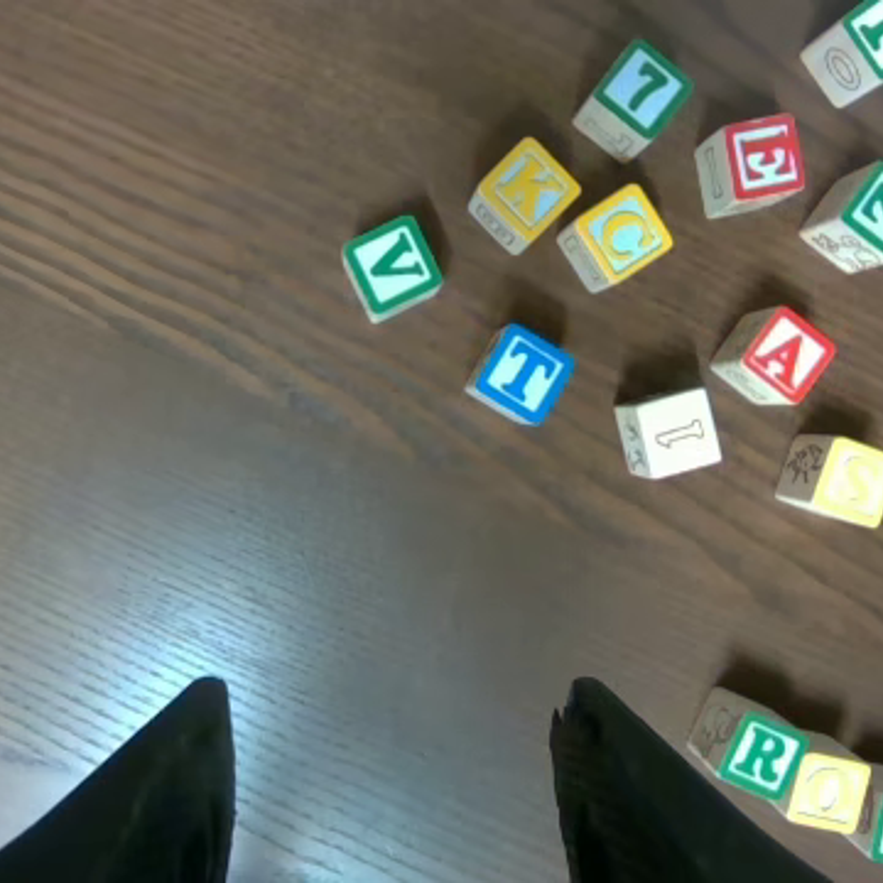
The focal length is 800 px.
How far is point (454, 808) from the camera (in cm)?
34.7
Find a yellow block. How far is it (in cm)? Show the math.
Position in the image: (859, 477)
Opposite edges: (844, 518), (869, 447)
Apparent span = √((869 − 844)² + (518 − 447)²) = 75 px
Actual span ≈ 3.0 cm
Depth = focal length × actual span / apparent span = 800 × 3.0 / 75 = 32.0 cm
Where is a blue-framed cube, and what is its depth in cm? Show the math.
Position in the image: (526, 366)
Opposite edges: (486, 354), (558, 397)
Apparent span = √((558 − 486)² + (397 − 354)²) = 84 px
Actual span ≈ 3.2 cm
Depth = focal length × actual span / apparent span = 800 × 3.2 / 84 = 30.5 cm
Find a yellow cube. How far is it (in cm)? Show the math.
Position in the image: (614, 241)
Opposite edges: (575, 266), (655, 213)
Apparent span = √((655 − 575)² + (266 − 213)²) = 96 px
Actual span ≈ 3.6 cm
Depth = focal length × actual span / apparent span = 800 × 3.6 / 96 = 30.0 cm
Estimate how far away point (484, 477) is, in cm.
34.1
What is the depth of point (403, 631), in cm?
34.2
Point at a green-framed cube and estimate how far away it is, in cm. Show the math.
Position in the image: (391, 266)
Opposite edges: (354, 287), (430, 249)
Apparent span = √((430 − 354)² + (287 − 249)²) = 85 px
Actual span ≈ 3.3 cm
Depth = focal length × actual span / apparent span = 800 × 3.3 / 85 = 31.1 cm
